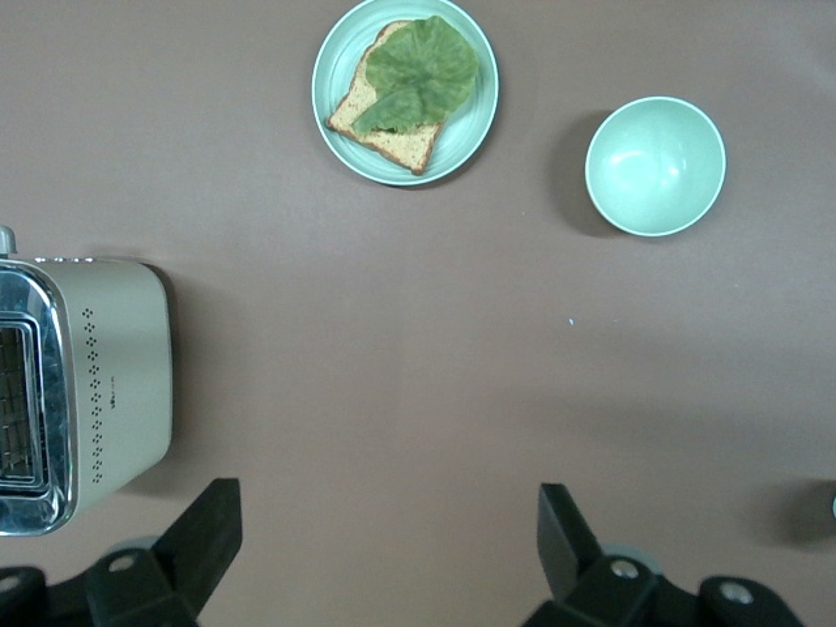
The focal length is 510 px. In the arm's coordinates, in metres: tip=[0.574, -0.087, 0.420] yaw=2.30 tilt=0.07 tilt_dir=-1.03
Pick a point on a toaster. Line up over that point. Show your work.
Toaster: at (81, 391)
Spot straight below the gripper: (439, 345)
Offset right in the picture ≈ -0.318 m
Offset up in the picture ≈ -0.020 m
Picture right, in the arm's axes = (cos(yaw), sin(yaw)) = (cos(2.30), sin(2.30)) = (-0.666, 0.746)
Picture up, in the arm's axes = (-sin(yaw), cos(yaw)) = (-0.746, -0.666)
Move = offset right * picture right + offset up * picture up = -0.318 * (-0.666, 0.746) + (-0.020) * (-0.746, -0.666) = (0.227, -0.224) m
Target = tip + move = (0.574, -0.087) + (0.227, -0.224) = (0.801, -0.311) m
Length of the move = sqrt(0.227^2 + (-0.224)^2) = 0.319 m
Lined up already (within 0.02 m)? 0.319 >= 0.02, so no
